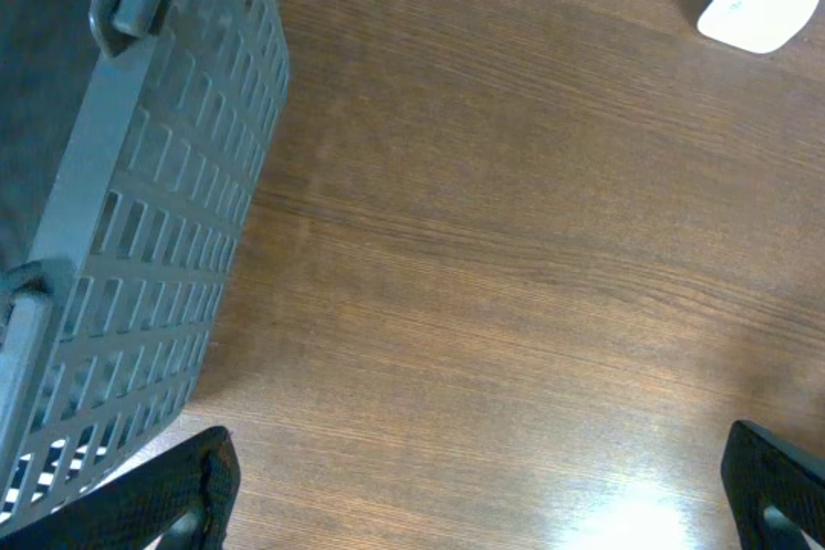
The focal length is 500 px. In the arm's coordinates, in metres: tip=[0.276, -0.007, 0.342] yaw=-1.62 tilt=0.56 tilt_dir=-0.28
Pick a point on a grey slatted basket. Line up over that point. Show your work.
Grey slatted basket: pixel (147, 229)
Spot straight below the gripper: (428, 347)
Gap right in the image ≈ -0.148 m
Gap up in the image ≈ 0.069 m
Image right, in the arm's axes = (cos(yaw), sin(yaw)) = (cos(-1.62), sin(-1.62)) = (-0.049, -0.999)
Image up, in the arm's axes = (-sin(yaw), cos(yaw)) = (0.999, -0.049)
Move = gap right · image right + gap up · image up = -0.148 · (-0.049, -0.999) + 0.069 · (0.999, -0.049) = (0.076, 0.144) m
Target = tip + move = (0.276, -0.007) + (0.076, 0.144) = (0.352, 0.137) m
Distance to move = √(0.076² + 0.144²) = 0.163 m
Lined up before moving (within 0.02 m)? 0.163 ≥ 0.02, so no
